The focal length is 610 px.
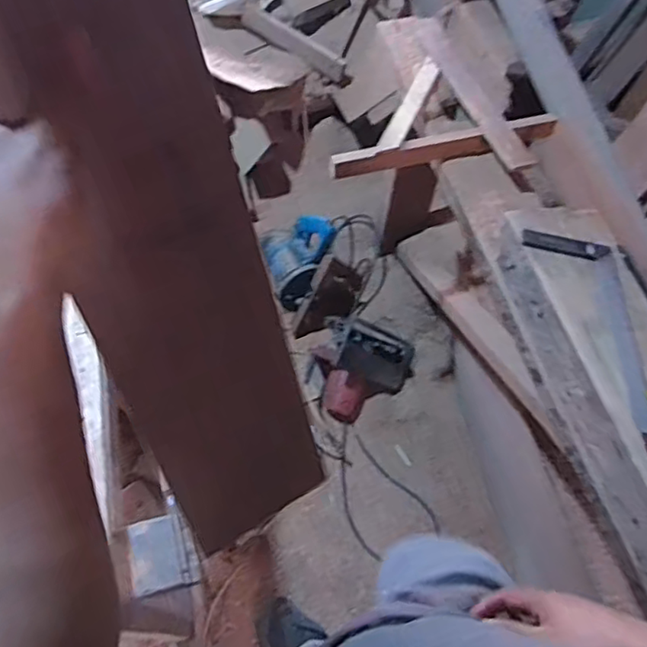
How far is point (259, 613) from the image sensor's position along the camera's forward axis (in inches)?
52.32

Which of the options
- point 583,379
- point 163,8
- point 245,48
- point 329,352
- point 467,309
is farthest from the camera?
point 245,48

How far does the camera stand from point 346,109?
1643 millimetres

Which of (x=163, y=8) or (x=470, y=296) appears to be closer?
(x=163, y=8)

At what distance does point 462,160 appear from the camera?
3.449ft

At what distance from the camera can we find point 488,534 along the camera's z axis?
1.347 metres

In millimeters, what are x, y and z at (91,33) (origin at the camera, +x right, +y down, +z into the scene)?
(-124, -155, 311)

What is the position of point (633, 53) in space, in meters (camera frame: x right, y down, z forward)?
(0.770, -0.674, 1.550)

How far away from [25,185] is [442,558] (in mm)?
659

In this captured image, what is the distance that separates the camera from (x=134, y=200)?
0.357m

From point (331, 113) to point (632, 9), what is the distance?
0.764 m

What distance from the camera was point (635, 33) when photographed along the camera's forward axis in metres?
1.522

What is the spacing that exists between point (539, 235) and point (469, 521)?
744mm

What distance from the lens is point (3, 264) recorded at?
0.946ft

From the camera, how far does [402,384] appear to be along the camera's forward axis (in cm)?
158.5

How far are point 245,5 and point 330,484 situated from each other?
129.9 centimetres

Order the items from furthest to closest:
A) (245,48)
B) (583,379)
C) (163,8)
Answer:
1. (245,48)
2. (583,379)
3. (163,8)

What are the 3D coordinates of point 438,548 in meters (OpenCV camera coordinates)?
(0.143, 0.282, 0.793)

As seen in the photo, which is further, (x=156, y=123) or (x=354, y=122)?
(x=354, y=122)

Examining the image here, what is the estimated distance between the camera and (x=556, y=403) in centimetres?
83.4

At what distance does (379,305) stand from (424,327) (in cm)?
13.4

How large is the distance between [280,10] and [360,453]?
123.4 centimetres

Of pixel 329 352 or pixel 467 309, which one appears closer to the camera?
pixel 467 309
